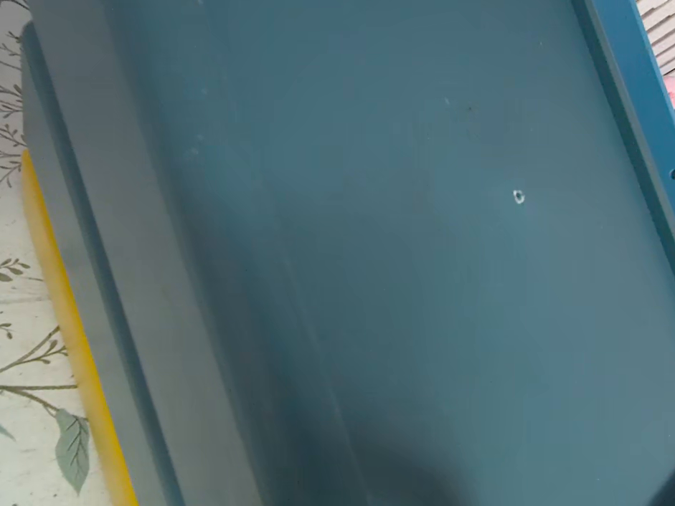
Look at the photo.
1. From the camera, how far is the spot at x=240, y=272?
Close to 7.9 cm.
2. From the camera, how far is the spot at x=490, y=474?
Close to 9.9 cm.
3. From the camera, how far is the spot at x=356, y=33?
Close to 12.1 cm.
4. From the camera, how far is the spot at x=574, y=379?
Close to 12.4 cm.
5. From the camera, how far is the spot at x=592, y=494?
Close to 11.4 cm.
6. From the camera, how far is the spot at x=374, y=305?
Close to 9.8 cm.
